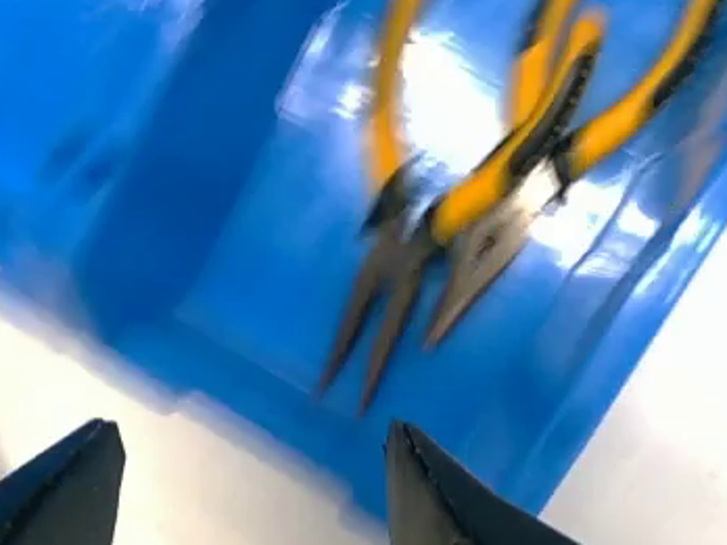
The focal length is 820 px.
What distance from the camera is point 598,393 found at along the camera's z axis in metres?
0.206

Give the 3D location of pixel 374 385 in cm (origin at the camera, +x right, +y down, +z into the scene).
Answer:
(0.4, 4.4, 31.9)

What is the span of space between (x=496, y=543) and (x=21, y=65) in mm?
316

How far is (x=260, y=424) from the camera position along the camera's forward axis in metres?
0.285

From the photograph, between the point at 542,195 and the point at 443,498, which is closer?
the point at 443,498

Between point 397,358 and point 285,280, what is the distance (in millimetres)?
54

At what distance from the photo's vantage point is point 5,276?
0.291 meters

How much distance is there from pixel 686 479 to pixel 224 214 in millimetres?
202

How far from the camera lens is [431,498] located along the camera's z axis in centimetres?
10.6

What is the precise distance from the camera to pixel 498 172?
0.307m

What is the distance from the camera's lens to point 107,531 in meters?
0.132

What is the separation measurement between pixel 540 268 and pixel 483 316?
0.027 metres

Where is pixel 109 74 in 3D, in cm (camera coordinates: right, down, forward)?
(-6.8, -5.3, 22.0)

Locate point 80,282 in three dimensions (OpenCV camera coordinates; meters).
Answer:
(-0.084, 0.003, 0.236)

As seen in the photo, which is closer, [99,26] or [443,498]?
[443,498]

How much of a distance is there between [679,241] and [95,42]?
0.795 ft

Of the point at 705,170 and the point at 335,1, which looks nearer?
the point at 705,170

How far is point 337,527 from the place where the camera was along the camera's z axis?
1.080 ft

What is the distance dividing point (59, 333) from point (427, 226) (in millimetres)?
163

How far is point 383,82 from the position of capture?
0.318 metres

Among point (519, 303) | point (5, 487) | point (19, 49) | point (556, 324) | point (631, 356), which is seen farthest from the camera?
point (19, 49)

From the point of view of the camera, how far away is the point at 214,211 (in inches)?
12.13

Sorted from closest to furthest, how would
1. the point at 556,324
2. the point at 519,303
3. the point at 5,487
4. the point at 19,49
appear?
the point at 5,487, the point at 556,324, the point at 519,303, the point at 19,49
